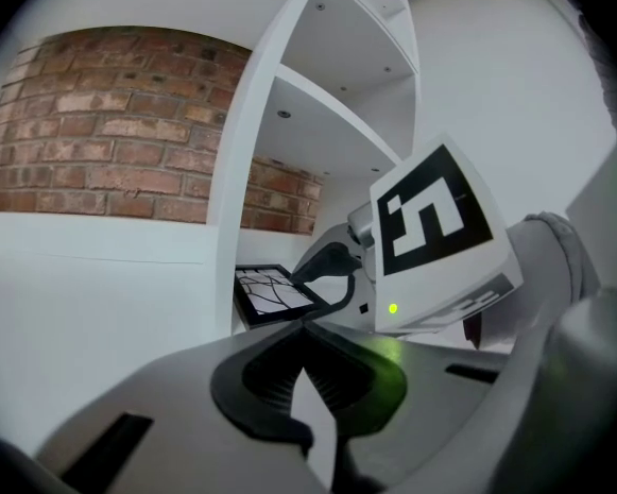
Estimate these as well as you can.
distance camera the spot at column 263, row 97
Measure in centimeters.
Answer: 8.7 cm
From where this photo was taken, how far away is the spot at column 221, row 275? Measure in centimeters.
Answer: 11.4 cm
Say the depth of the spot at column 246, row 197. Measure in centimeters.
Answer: 38.8 cm
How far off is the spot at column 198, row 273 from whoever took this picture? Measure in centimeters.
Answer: 29.5 cm
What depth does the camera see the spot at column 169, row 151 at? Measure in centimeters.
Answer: 25.3 cm
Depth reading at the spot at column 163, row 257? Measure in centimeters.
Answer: 24.6 cm
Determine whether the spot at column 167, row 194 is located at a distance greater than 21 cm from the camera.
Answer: Yes
